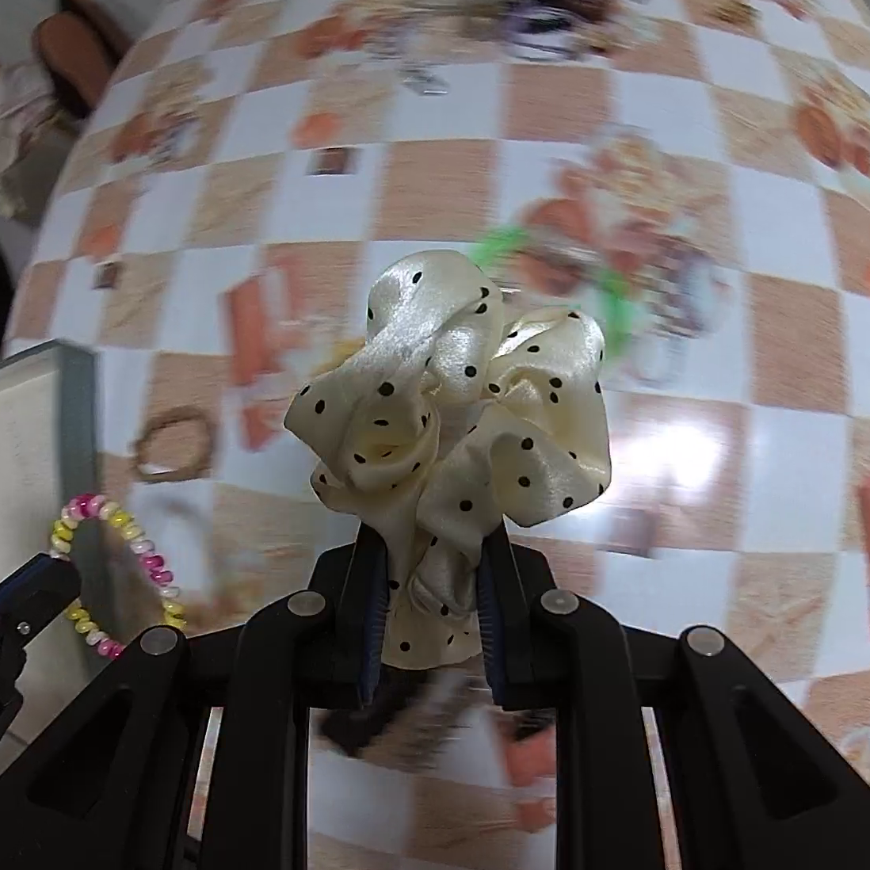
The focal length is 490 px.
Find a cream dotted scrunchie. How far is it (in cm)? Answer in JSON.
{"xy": [456, 421], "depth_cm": 9.8}
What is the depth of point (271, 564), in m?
0.221
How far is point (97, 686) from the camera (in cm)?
4.9
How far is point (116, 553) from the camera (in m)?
0.242
